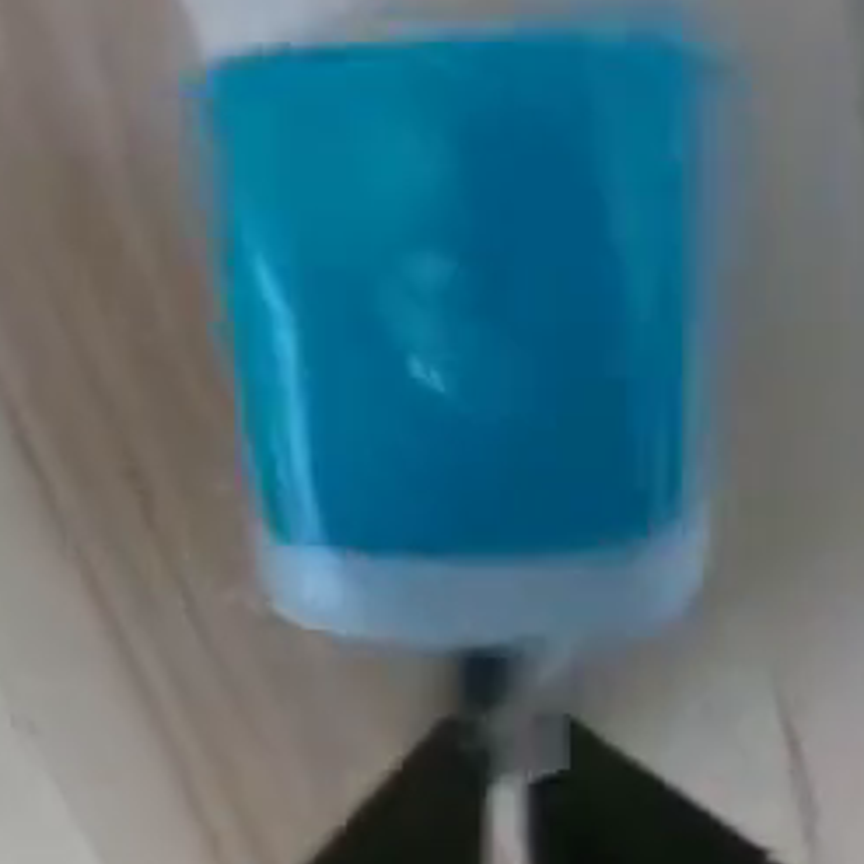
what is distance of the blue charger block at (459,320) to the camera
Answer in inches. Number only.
3.0

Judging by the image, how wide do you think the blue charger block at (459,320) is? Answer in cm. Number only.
3.3

